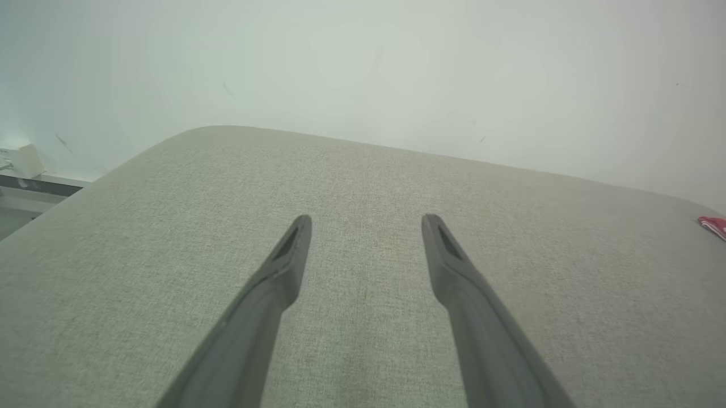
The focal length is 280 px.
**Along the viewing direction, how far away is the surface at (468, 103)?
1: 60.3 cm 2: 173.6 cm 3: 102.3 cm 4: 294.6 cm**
1

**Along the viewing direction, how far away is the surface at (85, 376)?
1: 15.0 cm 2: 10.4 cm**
1

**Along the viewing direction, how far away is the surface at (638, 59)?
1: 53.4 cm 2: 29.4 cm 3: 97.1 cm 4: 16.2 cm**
1

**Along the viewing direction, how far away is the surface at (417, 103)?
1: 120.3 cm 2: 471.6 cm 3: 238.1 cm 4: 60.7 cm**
4

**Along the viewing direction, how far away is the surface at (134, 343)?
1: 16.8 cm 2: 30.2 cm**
1

